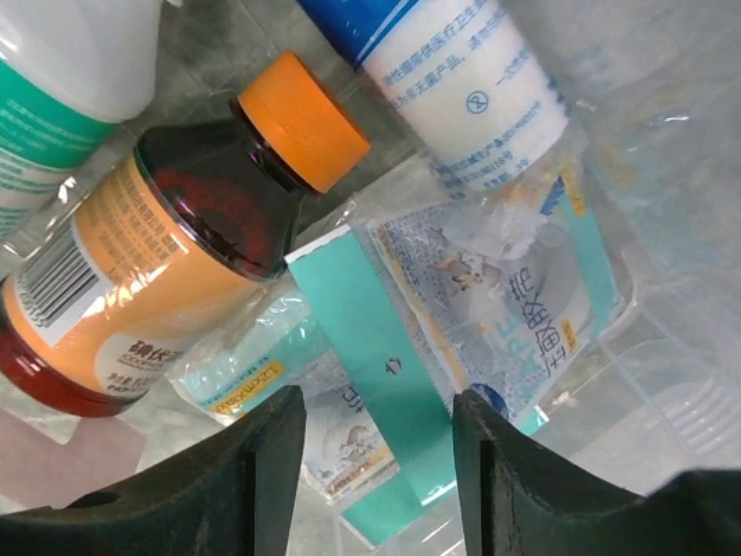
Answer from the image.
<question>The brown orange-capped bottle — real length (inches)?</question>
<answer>Approx. 3.8 inches</answer>
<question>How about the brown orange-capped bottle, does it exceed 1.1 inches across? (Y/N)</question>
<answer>Y</answer>
